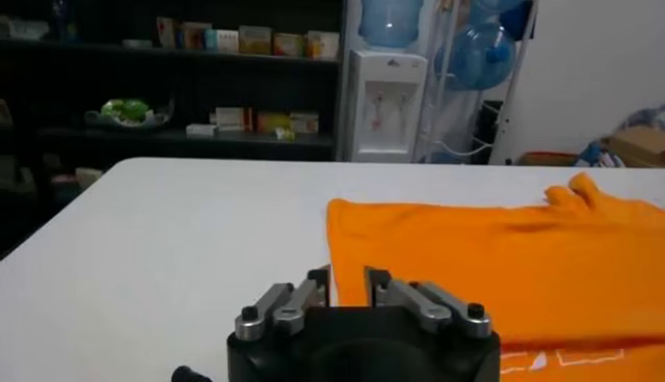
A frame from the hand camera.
From the camera, how far is the spot at x=507, y=147, in meters? A rough figure will do. Answer: 2.0
From the camera, how far is the spot at x=454, y=157, in meters? A rough figure will do. Answer: 1.8
From the camera, how far is the spot at x=225, y=331, in meters? A rough figure will do. Answer: 0.3
From the camera, how far is the spot at x=221, y=299, in meters? A rough figure will do. Answer: 0.3
From the camera, how far is the spot at x=374, y=23, in meters? A rough figure will do. Answer: 1.4
